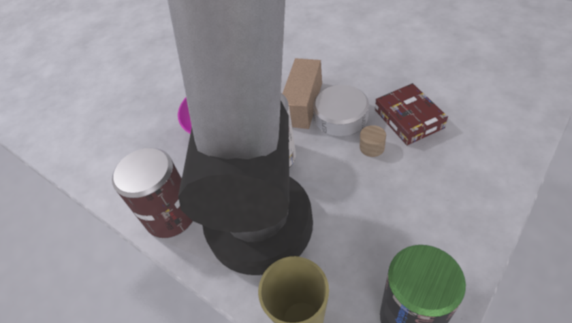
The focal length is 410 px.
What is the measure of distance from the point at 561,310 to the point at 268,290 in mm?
1303

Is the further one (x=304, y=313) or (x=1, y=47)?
(x=1, y=47)

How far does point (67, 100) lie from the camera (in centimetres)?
76.0

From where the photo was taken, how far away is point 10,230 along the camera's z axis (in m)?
1.74

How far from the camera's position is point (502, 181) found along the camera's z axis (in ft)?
1.81

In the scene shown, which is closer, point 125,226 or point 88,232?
point 125,226

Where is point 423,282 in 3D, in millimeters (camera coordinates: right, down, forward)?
(120, 106, 359)

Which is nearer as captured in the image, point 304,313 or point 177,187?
point 304,313

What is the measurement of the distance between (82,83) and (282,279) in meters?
0.59

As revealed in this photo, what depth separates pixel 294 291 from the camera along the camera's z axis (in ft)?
1.50

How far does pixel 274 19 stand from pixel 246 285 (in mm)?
336

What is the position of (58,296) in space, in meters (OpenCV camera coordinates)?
(-0.843, 0.500, 1.529)

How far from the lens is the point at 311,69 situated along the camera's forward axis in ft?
2.16

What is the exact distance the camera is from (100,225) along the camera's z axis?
170.2cm

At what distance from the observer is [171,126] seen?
688 millimetres

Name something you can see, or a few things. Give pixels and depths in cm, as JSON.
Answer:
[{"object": "box", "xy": [410, 113], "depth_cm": 60.8}, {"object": "cup", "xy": [294, 292], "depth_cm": 45.9}, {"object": "can", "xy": [152, 191], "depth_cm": 47.4}]

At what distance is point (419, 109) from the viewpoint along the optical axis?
61.1cm

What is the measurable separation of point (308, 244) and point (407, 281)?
0.18 meters
